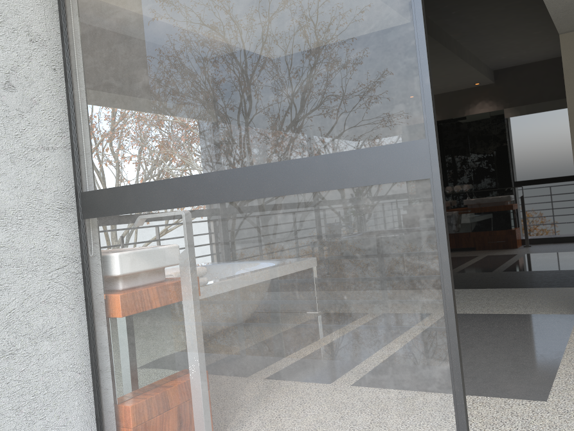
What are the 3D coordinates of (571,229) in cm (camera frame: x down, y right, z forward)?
(13, 260, 527)

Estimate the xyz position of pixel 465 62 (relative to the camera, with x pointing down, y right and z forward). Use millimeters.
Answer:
(-1515, 1772, 5651)

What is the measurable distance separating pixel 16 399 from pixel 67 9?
2.93 metres

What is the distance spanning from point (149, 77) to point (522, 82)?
11.8 feet

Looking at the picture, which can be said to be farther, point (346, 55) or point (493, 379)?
point (346, 55)

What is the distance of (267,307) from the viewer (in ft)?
1.29

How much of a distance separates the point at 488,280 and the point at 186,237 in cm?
371

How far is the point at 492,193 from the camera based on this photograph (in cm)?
560

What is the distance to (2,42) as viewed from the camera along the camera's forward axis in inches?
69.9

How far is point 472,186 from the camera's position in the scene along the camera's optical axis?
18.7 feet

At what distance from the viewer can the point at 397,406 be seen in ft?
9.04

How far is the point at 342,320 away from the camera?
1528 millimetres

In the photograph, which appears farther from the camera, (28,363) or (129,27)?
(129,27)

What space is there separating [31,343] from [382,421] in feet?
6.11

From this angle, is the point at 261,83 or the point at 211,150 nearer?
the point at 261,83

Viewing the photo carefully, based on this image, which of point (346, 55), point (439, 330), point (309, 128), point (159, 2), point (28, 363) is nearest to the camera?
point (28, 363)

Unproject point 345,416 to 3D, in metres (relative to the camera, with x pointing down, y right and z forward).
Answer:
(0.91, 0.27, 2.63)

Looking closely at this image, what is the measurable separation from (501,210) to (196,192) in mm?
4520

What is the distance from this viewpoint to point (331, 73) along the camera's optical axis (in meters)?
3.31

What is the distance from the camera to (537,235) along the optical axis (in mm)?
5416

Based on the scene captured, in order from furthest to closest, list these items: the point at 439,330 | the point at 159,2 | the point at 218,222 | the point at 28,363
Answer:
1. the point at 218,222
2. the point at 159,2
3. the point at 439,330
4. the point at 28,363

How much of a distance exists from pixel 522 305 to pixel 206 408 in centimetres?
312

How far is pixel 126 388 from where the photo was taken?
2.45 meters
